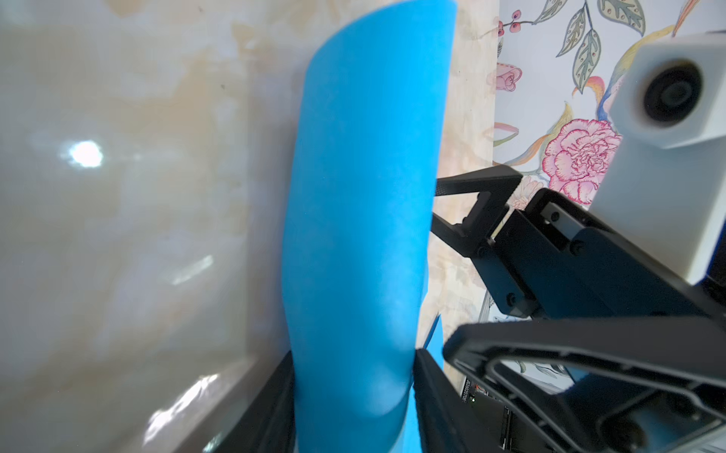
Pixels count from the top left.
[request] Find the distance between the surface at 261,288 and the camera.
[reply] Looks like 3.5 inches.
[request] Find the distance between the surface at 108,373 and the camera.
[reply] Looks like 2.2 inches.
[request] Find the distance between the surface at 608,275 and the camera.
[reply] Looks like 4.2 inches.
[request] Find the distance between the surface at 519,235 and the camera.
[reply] Looks like 6.3 inches.
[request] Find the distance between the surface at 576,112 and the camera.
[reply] Looks like 18.9 inches.
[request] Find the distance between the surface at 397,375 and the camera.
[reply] Looks like 3.1 inches.
